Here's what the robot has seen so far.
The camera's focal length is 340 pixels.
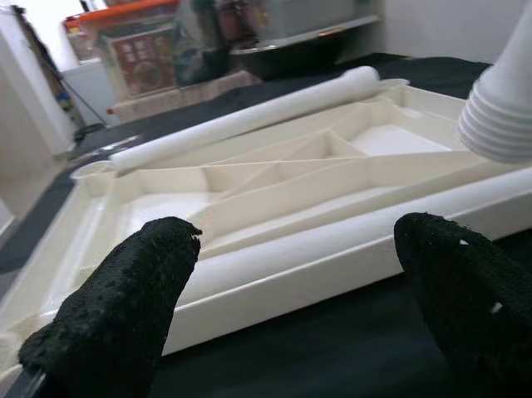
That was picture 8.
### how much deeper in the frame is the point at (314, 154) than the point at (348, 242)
Around 0.173 m.

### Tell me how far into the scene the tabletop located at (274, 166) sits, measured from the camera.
Around 0.325 m.

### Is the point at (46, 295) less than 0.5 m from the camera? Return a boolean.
True

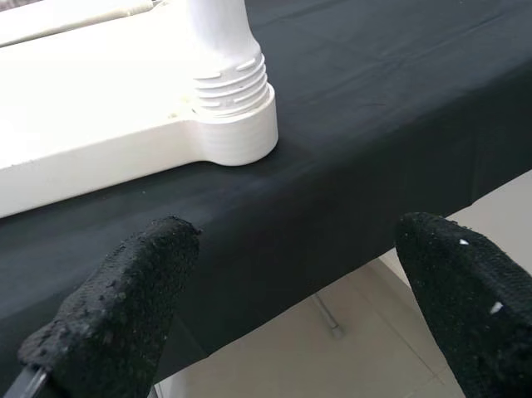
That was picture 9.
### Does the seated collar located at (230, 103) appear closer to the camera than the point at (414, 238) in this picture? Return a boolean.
False

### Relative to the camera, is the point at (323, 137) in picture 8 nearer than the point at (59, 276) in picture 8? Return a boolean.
False

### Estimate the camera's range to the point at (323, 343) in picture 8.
Around 0.186 m.

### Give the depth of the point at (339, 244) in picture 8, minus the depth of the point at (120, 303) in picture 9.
0.140 m.

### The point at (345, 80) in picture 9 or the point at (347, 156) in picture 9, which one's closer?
The point at (347, 156) in picture 9.

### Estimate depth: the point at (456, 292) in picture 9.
Around 0.071 m.

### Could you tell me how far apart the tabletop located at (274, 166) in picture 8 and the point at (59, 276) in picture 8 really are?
Around 0.198 m.

